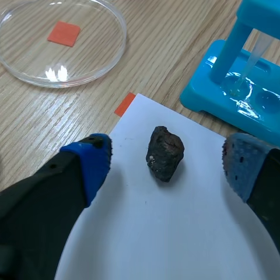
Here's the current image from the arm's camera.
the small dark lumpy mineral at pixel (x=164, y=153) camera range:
11 cm
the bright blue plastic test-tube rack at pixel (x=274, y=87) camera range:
14 cm
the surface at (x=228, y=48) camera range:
12 cm
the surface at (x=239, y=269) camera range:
11 cm
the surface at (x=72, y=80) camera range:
15 cm
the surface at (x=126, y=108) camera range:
14 cm
